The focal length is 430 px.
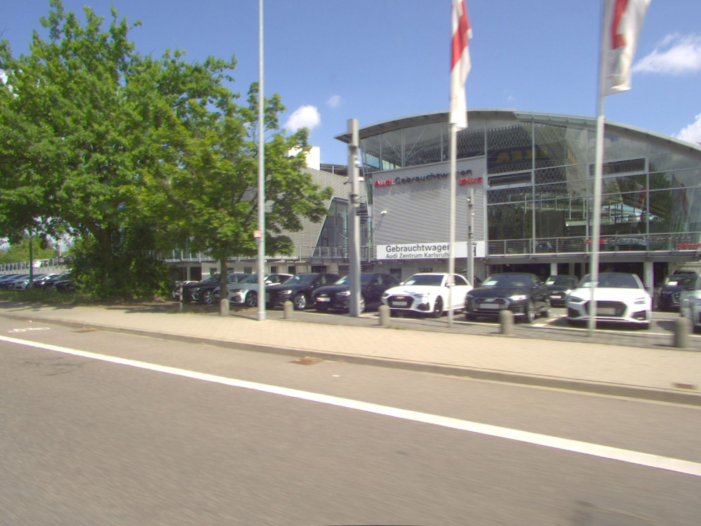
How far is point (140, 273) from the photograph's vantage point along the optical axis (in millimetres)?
21513

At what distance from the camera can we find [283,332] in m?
10.1

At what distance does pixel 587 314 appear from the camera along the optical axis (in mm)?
10083

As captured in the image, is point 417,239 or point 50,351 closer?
point 50,351

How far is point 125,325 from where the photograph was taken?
11.9 metres

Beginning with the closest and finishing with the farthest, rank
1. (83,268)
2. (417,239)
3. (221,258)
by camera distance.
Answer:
(221,258) → (83,268) → (417,239)

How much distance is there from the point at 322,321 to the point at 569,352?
6401 mm

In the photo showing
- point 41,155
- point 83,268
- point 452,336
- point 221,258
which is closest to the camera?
point 452,336

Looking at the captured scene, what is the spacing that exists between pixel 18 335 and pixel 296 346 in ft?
24.8

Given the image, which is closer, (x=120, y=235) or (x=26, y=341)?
(x=26, y=341)

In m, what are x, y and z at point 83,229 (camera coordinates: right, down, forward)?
(-12.46, -1.51, 20.78)

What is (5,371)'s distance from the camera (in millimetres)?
6942

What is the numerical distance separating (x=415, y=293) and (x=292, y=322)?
389 centimetres

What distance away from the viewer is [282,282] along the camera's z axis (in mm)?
17642

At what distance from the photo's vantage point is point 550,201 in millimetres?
25725

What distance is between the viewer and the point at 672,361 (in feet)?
20.3

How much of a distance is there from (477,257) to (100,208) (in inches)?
803

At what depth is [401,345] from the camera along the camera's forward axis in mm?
8123

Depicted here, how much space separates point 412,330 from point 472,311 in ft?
9.31

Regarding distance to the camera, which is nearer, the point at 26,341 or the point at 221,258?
the point at 26,341

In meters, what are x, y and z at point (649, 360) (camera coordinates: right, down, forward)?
(4.55, 1.42, 6.30)

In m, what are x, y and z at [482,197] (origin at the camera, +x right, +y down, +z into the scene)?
(8.76, -4.14, 28.09)

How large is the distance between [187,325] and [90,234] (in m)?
14.5
